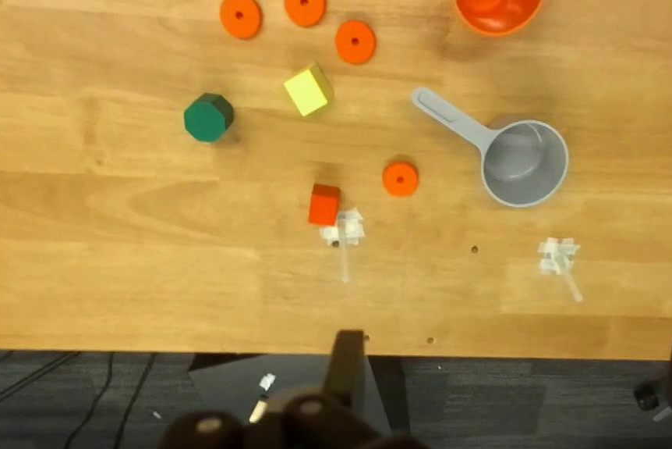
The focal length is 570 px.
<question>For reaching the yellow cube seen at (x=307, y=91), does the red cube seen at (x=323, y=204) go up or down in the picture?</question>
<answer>up</answer>
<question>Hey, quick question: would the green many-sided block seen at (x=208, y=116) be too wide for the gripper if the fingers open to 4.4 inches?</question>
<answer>Nope.</answer>
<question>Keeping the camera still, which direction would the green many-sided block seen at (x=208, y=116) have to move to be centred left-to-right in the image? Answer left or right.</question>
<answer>right</answer>
